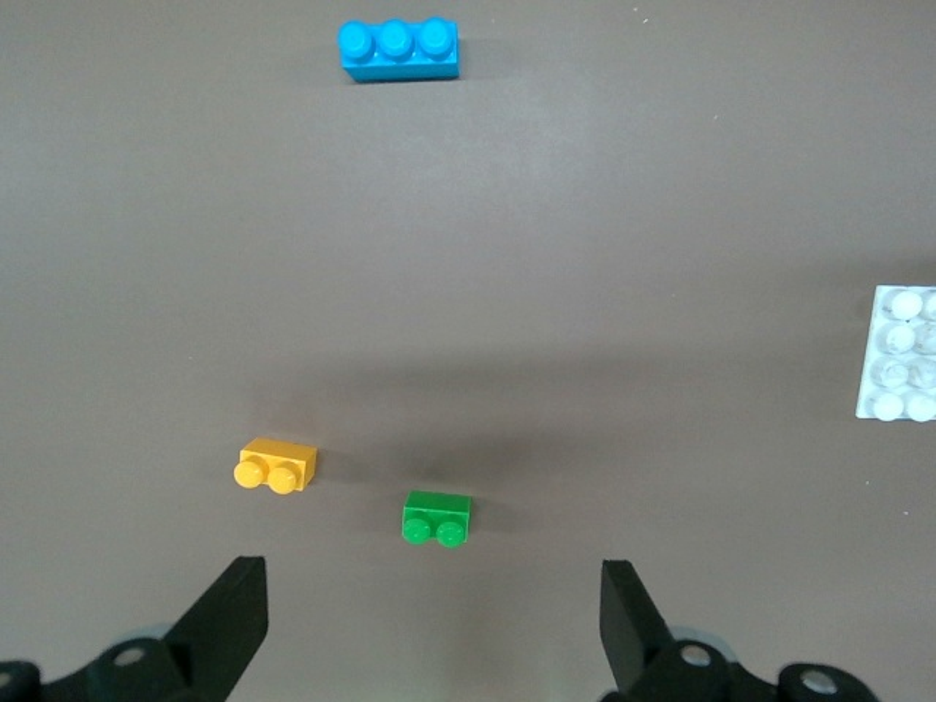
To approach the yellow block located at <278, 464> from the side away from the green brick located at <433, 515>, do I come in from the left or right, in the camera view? Left.
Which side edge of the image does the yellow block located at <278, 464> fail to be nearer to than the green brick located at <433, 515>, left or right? Right.
